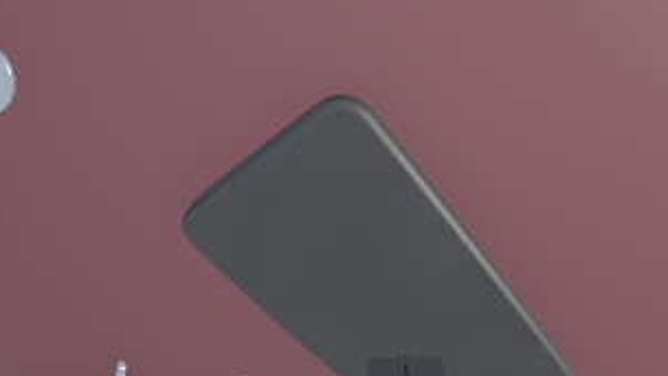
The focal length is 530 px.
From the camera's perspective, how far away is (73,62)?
0.142 m

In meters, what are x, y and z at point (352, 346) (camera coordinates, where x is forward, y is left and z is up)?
(0.173, -0.006, -0.054)

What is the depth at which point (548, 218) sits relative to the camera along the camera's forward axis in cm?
15.2

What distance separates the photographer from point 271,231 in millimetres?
153

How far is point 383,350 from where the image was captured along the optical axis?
0.173m

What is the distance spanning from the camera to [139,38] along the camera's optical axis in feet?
0.448

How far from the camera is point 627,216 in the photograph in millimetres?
149

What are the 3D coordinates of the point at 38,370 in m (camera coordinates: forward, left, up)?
(0.216, 0.144, -0.086)

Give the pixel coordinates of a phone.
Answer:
(374, 264)

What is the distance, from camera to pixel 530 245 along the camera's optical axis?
157 mm

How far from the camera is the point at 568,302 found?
0.167 metres
